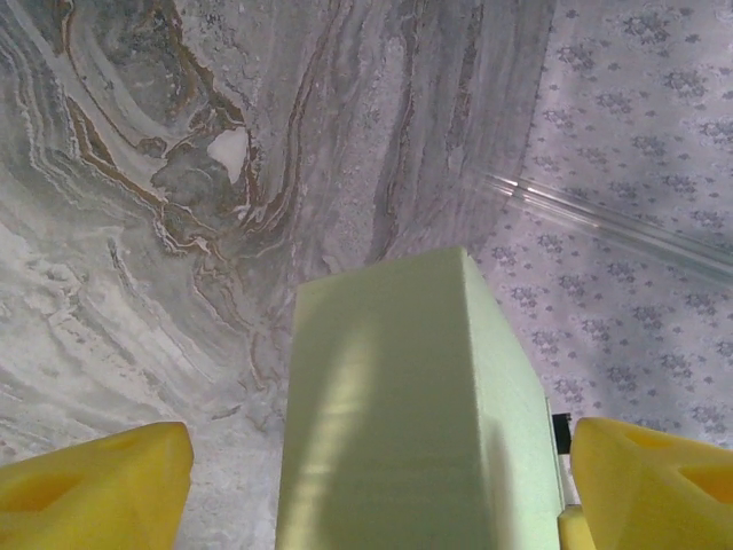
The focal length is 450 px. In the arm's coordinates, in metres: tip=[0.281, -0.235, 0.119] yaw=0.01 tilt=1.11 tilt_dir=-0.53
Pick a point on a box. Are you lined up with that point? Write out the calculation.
Box: pixel (401, 401)
Spot straight below the gripper: (57, 254)
Error right in the image ≈ 0.003 m
Error up in the image ≈ 0.021 m, after correcting for the viewing angle (in raw pixels, the point is below the landing spot)
Image right, in the arm's axes = (cos(yaw), sin(yaw)) = (cos(0.01), sin(0.01)) = (1.000, 0.010)
Image up, in the arm's axes = (-sin(yaw), cos(yaw)) = (-0.010, 1.000)
Move = error right × image right + error up × image up = 0.003 × (1.000, 0.010) + 0.021 × (-0.010, 1.000) = (0.003, 0.021) m
Target = tip + move = (0.281, -0.235) + (0.003, 0.021) = (0.284, -0.214) m
Distance to move = √(0.003² + 0.021²) = 0.021 m
Lined up (within 0.02 m)? 0.021 ≥ 0.02, so no
